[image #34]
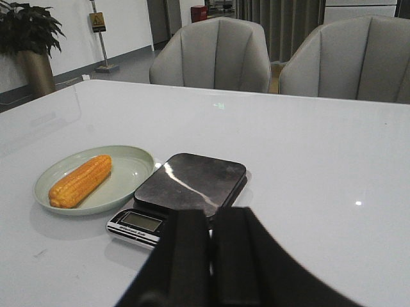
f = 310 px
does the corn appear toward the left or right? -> left
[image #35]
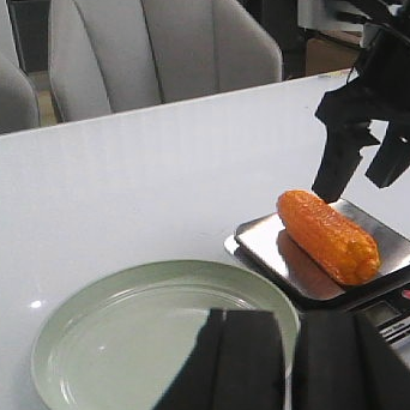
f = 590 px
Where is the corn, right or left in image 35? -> right
